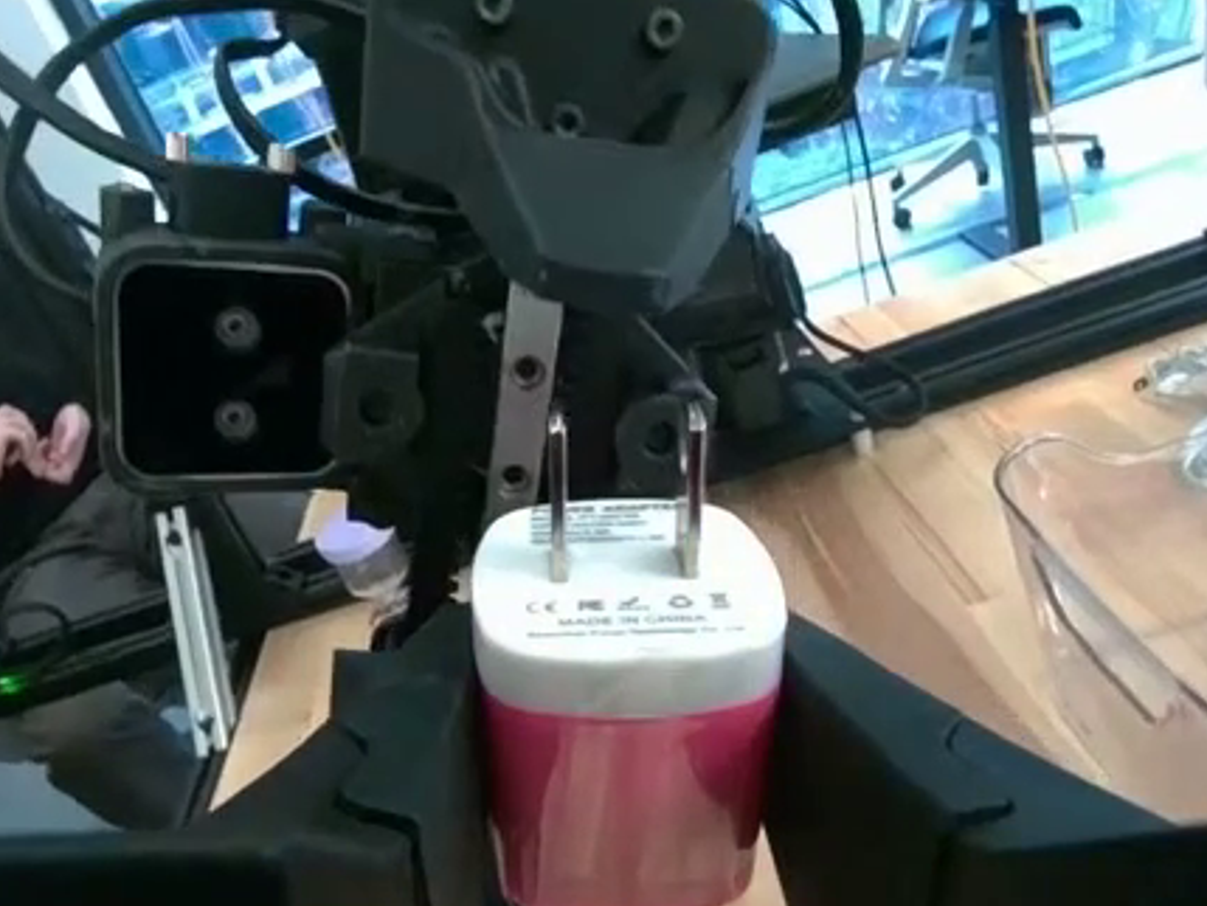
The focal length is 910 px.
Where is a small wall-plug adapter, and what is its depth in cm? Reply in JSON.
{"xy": [628, 699], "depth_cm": 8.4}
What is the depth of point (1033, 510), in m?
0.47
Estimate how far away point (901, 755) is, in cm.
6.8
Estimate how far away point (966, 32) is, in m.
2.70
